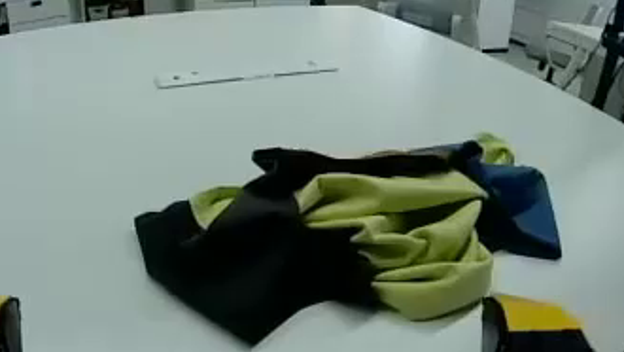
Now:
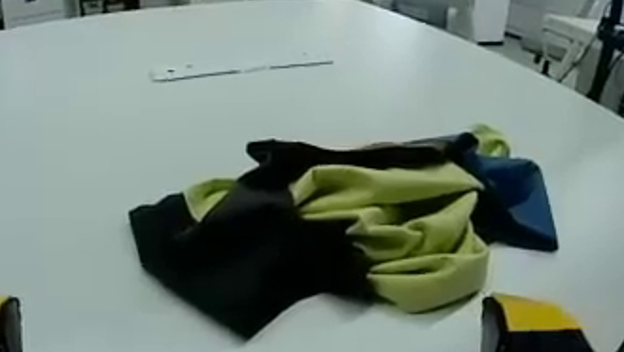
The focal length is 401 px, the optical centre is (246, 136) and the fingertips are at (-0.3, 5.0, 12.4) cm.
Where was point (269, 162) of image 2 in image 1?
[275, 170]
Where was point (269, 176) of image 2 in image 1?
[274, 184]
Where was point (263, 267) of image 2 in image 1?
[269, 275]
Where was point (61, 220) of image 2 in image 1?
[65, 225]
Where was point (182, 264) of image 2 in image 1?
[188, 271]
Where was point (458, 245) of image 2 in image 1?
[462, 253]
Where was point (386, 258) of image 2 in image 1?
[391, 266]
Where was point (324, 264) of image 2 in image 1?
[329, 271]
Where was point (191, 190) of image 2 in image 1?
[197, 197]
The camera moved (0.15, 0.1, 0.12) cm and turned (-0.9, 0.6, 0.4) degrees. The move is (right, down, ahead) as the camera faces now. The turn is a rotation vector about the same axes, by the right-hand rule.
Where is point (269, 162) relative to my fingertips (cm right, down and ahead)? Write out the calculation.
Match in image 1: (275, 170)
Lens distortion: small
Corrected for the turn = (275, 170) rotated by (0.9, -0.6, -0.4) degrees = (271, 163)
Disparity in x = 271 − 269 = 2 px, too small to triangulate
Depth ≈ 27.8 cm
Right of the camera = (x − centre x) × depth / focal length = (269 − 246) × 27.8 / 401 = 1.6 cm
Down from the camera = (y − centre y) × depth / focal length = (162 − 136) × 27.8 / 401 = 1.8 cm
From the fingertips = (right, down, depth) − fingertips = (1.6, 1.8, 27.8) − (-0.3, 5.0, 12.4) = (1.9, -3.2, 15.4) cm
Would closing now pinch that exact spot? no
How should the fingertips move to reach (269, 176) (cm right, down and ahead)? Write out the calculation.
Match in image 1: (274, 184)
Lens distortion: small
Corrected for the turn = (274, 184) rotated by (0.9, -0.6, -0.4) degrees = (270, 177)
Disparity in x = 270 − 269 = 1 px, too small to triangulate
Depth ≈ 27.2 cm
Right of the camera = (x − centre x) × depth / focal length = (269 − 246) × 27.2 / 401 = 1.6 cm
Down from the camera = (y − centre y) × depth / focal length = (176 − 136) × 27.2 / 401 = 2.7 cm
From the fingertips = (right, down, depth) − fingertips = (1.6, 2.7, 27.2) − (-0.3, 5.0, 12.4) = (1.9, -2.3, 14.8) cm
Would closing now pinch that exact spot? no
